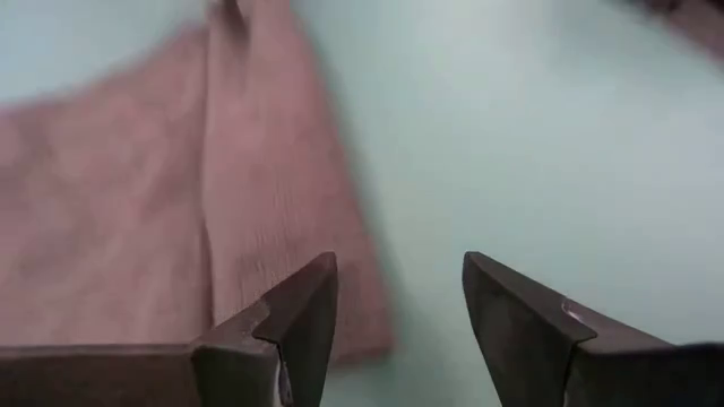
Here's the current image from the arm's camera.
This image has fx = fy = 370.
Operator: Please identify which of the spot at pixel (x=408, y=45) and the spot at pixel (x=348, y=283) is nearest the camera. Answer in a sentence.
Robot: That's the spot at pixel (x=348, y=283).
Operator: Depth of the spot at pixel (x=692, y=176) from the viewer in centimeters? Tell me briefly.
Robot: Depth: 12.1 centimeters.
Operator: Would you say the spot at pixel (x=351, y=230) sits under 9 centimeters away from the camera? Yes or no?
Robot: no
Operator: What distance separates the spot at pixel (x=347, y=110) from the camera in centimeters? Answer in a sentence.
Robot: That's 18.2 centimeters.
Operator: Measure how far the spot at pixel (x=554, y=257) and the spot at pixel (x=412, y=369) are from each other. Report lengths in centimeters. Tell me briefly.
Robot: roughly 5.9 centimeters
